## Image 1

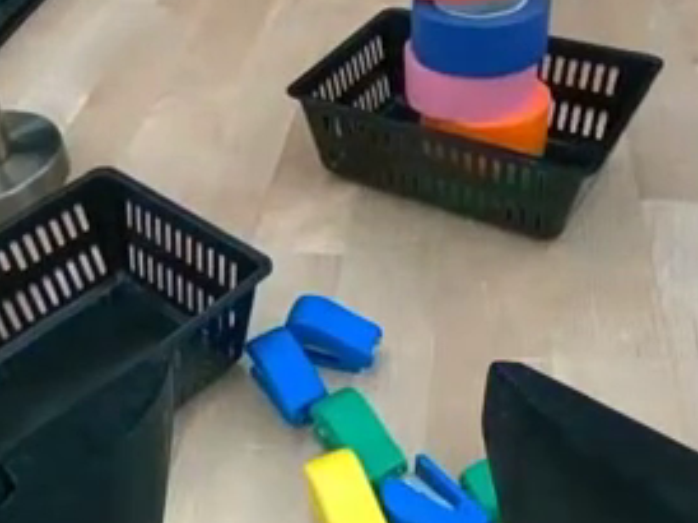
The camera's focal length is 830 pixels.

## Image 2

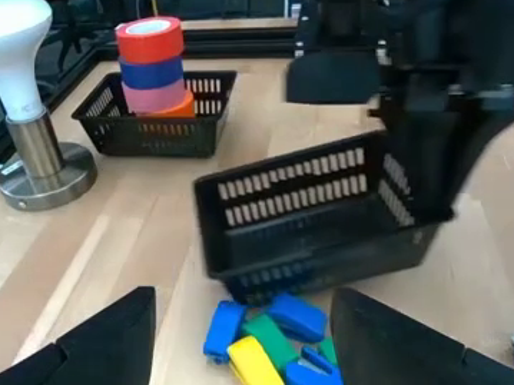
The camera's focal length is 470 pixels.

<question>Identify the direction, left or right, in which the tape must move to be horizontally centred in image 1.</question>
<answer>left</answer>
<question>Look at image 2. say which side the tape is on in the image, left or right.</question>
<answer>left</answer>
